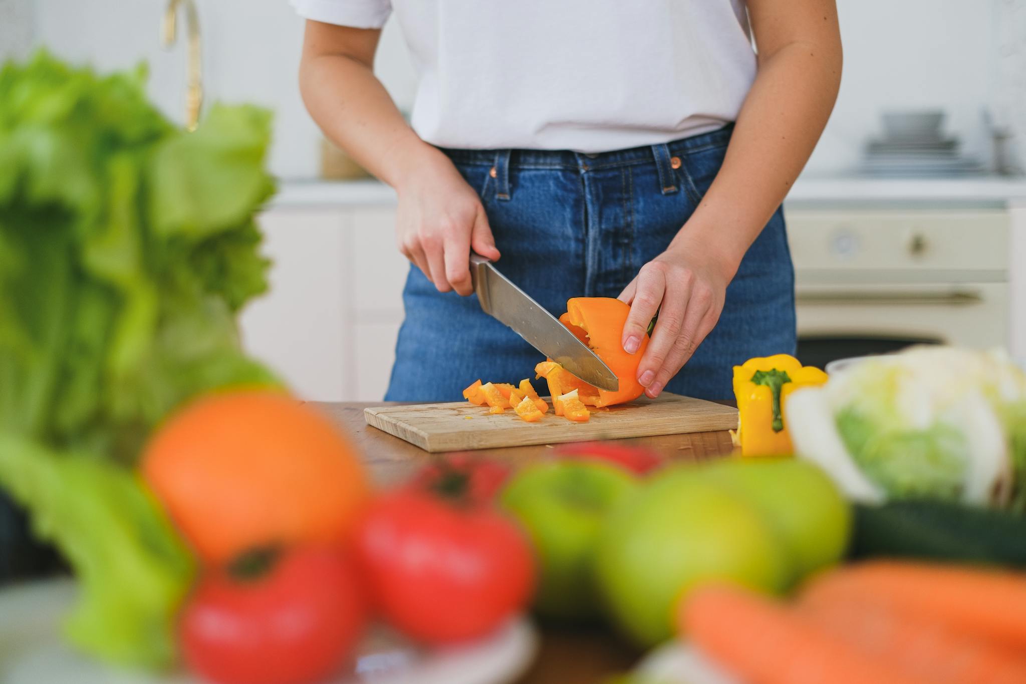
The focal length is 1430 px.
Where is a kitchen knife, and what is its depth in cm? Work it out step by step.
Location: (537, 325)
Edge pixels: (470, 268), (614, 391)
Span in the image = √((614 - 470)² + (391 - 268)²) = 189 px
Real span ≈ 16.7 cm
Depth = focal length × real span / span in the image = 1430 × 16.7 / 189 = 126.4 cm
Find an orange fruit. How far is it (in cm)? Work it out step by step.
Location: (254, 473)
Edge pixels: (144, 460), (367, 487)
Span in the image = √((367 - 144)² + (487 - 460)²) = 225 px
Real span ≈ 8.9 cm
Depth = focal length × real span / span in the image = 1430 × 8.9 / 225 = 56.6 cm
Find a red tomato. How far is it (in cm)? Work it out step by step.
Location: (442, 565)
Edge pixels: (356, 532), (528, 598)
Span in the image = √((528 - 356)² + (598 - 532)²) = 184 px
Real span ≈ 6.9 cm
Depth = focal length × real span / span in the image = 1430 × 6.9 / 184 = 53.6 cm
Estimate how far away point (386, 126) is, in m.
1.413
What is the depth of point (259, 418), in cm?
58.2
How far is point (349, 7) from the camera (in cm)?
145.7
